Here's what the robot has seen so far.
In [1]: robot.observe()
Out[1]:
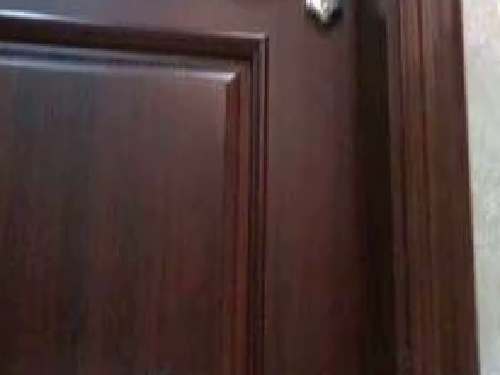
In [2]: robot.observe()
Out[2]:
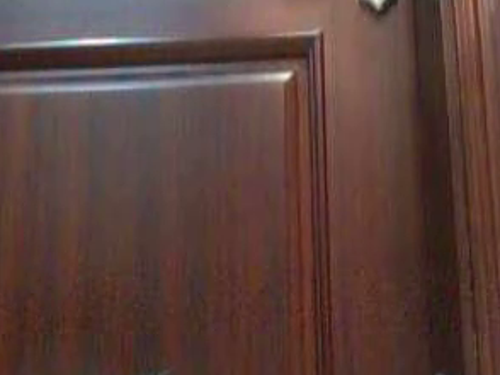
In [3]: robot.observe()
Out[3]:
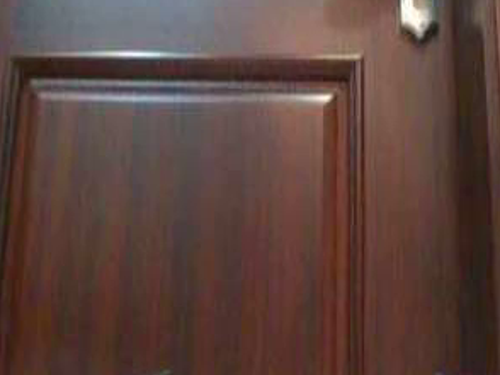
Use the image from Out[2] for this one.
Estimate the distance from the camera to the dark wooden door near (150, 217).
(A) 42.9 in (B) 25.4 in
B
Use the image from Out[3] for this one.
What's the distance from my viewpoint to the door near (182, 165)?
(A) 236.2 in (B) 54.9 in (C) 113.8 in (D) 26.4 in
D
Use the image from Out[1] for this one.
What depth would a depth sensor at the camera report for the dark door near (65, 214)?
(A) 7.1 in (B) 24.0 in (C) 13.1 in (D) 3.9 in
B
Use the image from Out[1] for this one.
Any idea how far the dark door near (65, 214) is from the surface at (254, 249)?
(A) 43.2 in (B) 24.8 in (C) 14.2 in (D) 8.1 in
D
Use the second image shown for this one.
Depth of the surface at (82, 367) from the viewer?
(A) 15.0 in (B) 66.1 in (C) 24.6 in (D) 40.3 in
C
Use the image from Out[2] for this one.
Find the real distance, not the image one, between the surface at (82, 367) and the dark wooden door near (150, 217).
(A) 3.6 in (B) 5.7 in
B
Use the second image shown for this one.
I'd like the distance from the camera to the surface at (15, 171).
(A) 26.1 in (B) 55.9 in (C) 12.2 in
A
